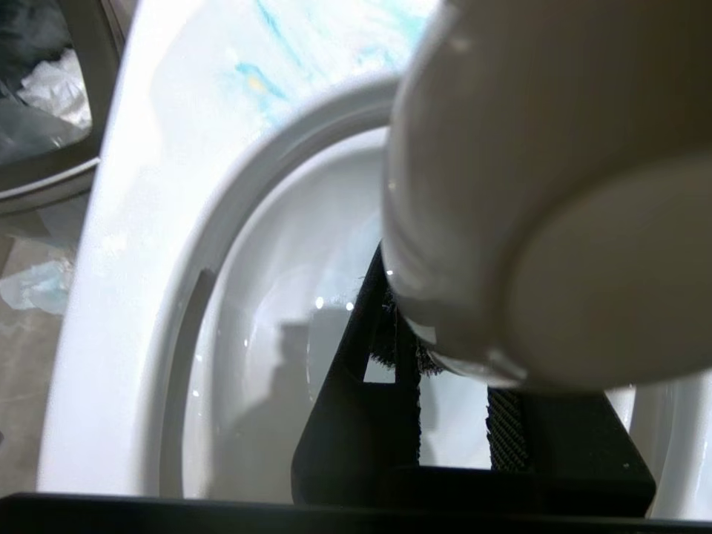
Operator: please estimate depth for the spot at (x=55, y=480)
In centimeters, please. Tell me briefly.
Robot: The estimated depth of the spot at (x=55, y=480) from the camera is 22.2 cm.
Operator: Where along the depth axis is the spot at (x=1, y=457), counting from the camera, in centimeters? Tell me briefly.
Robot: Along the camera's viewing axis, the spot at (x=1, y=457) is 63.7 cm out.
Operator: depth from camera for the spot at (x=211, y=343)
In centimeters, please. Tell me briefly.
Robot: From the lens, the spot at (x=211, y=343) is about 29.3 cm away.
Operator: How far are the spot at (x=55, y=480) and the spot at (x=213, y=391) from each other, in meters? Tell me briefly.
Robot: The distance separating the spot at (x=55, y=480) and the spot at (x=213, y=391) is roughly 0.093 m.
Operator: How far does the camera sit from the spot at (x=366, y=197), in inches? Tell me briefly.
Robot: The range from the camera to the spot at (x=366, y=197) is 14.3 in.
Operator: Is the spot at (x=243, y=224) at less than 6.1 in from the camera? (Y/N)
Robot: N.
